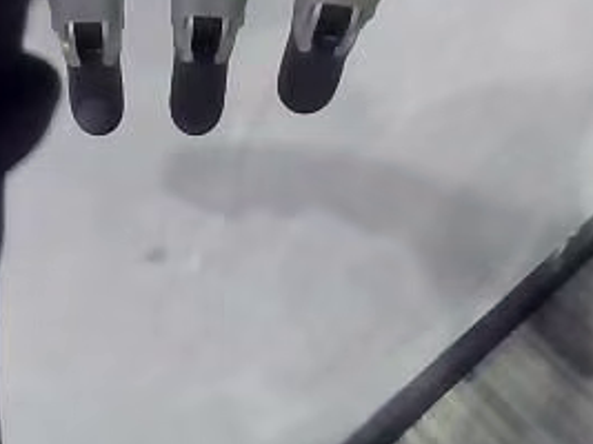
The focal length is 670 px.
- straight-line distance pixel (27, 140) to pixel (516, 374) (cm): 65.0
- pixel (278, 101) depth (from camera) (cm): 22.4
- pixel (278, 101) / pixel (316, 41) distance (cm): 5.2
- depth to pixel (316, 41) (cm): 17.4
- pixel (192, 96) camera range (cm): 17.1
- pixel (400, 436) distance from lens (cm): 66.3
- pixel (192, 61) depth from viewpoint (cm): 16.0
